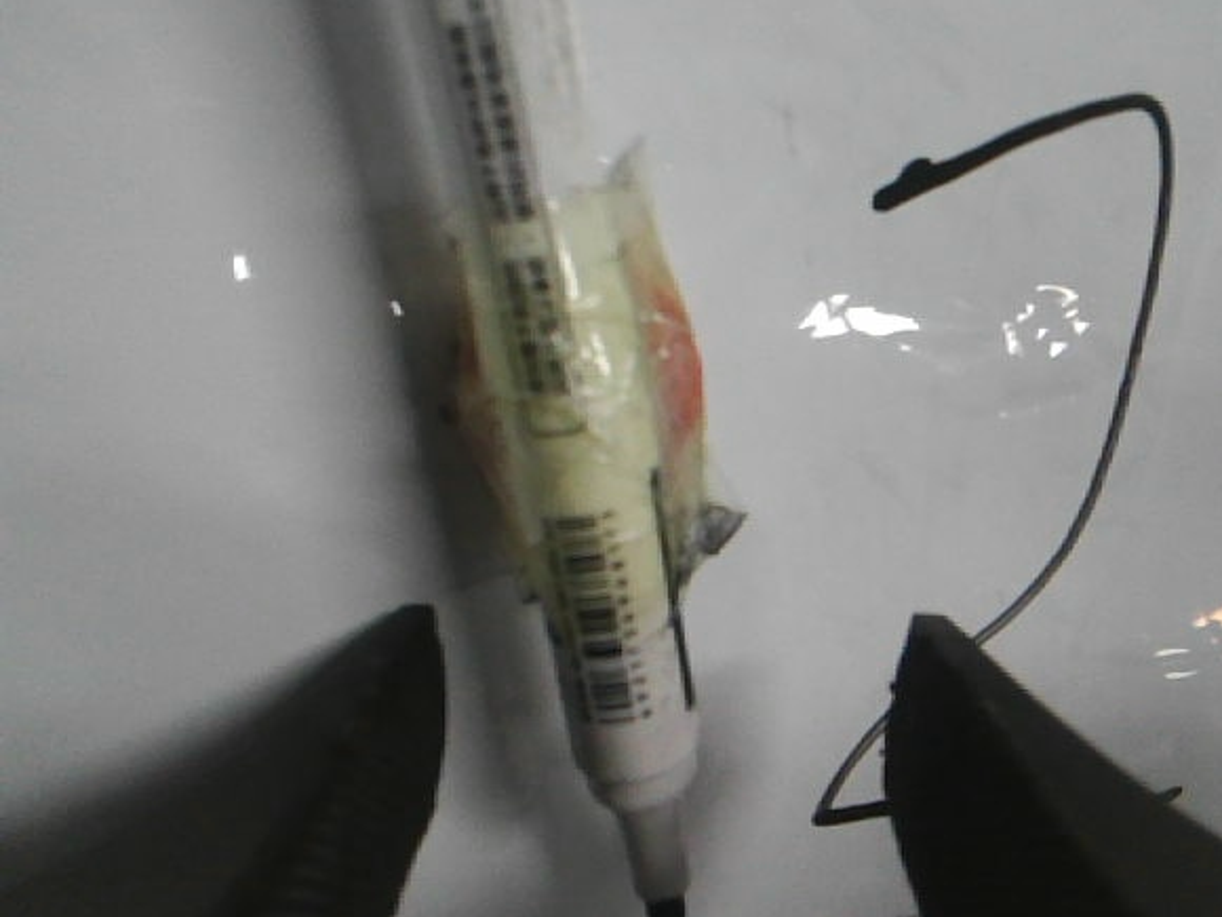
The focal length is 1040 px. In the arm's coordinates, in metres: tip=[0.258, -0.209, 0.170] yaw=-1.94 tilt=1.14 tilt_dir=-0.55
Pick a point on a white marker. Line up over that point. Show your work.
White marker: pixel (559, 412)
Spot straight below the gripper: (671, 683)
Gap right in the image ≈ -0.024 m
Gap up in the image ≈ 0.011 m
Image right, in the arm's axes = (cos(yaw), sin(yaw)) = (cos(-1.94), sin(-1.94)) = (-0.361, -0.933)
Image up, in the arm's axes = (-sin(yaw), cos(yaw)) = (0.933, -0.361)
Move = gap right * image right + gap up * image up = -0.024 * (-0.361, -0.933) + 0.011 * (0.933, -0.361) = (0.019, 0.018) m
Target = tip + move = (0.258, -0.209) + (0.019, 0.018) = (0.277, -0.191) m
Length of the move = sqrt(0.019^2 + 0.018^2) = 0.026 m
Lined up already (within 0.02 m)? 0.026 >= 0.02, so no
